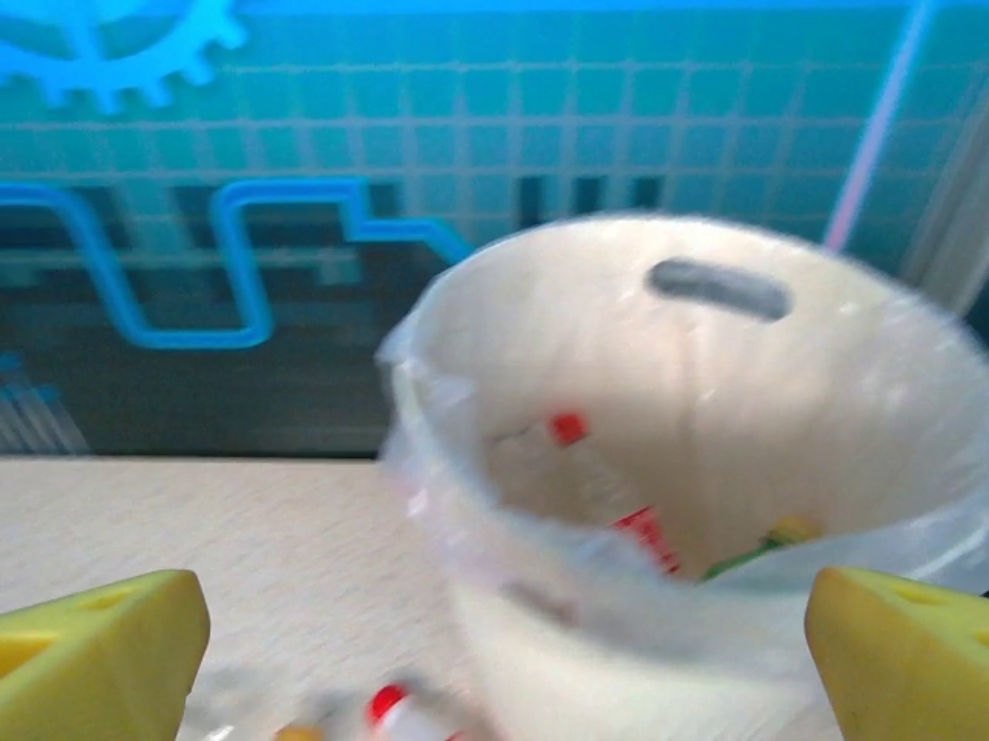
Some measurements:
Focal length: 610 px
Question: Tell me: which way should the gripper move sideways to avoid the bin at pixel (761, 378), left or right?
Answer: left

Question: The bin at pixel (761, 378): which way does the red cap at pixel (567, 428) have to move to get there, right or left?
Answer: right

